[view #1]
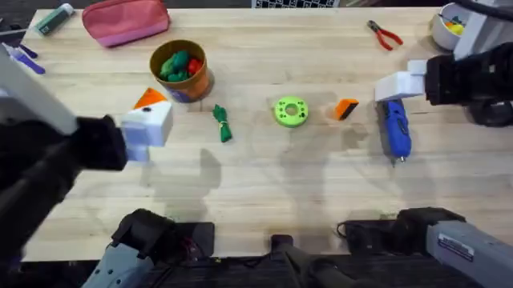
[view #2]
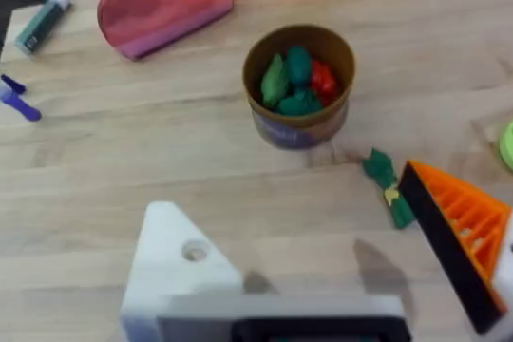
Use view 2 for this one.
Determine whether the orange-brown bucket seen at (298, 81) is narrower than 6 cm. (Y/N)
N
